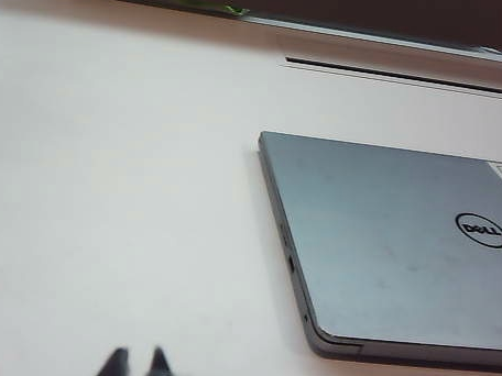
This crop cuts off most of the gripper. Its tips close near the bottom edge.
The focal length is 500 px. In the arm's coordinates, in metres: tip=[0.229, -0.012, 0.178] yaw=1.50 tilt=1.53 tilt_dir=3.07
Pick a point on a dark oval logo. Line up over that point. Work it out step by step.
Dark oval logo: at (481, 230)
Spot straight below the gripper: below the image
Offset right in the image ≈ 0.257 m
Offset up in the image ≈ 0.252 m
Image right, in the arm's axes = (cos(yaw), sin(yaw)) = (cos(1.50), sin(1.50)) = (0.071, 0.997)
Image up, in the arm's axes = (-sin(yaw), cos(yaw)) = (-0.997, 0.071)
Move = offset right × image right + offset up × image up = 0.257 × (0.071, 0.997) + 0.252 × (-0.997, 0.071) = (-0.233, 0.274) m
Target = tip + move = (0.229, -0.012) + (-0.233, 0.274) = (-0.004, 0.262) m
Length of the move = √((-0.233)² + 0.274²) = 0.360 m
Lined up before the move (within 0.02 m)? 0.360 ≥ 0.02, so no
